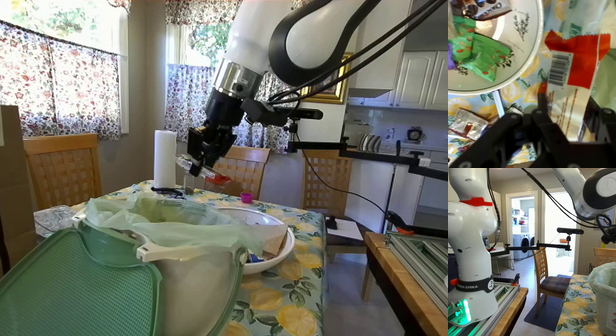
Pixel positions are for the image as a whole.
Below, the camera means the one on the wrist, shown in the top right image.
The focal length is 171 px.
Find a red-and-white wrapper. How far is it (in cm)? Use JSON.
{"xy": [583, 61], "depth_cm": 13.6}
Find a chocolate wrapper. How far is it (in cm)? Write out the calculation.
Position in the image: (495, 9)
Opposite edges: (452, 10), (512, 10)
Size in the image = 512 - 452 = 60 px
Real size: about 11.3 cm
Distance = focal length * real size / size in the image = 171 * 11.3 / 60 = 32.2 cm
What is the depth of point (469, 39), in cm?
37.2
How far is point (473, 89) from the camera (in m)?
0.405
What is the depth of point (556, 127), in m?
0.100
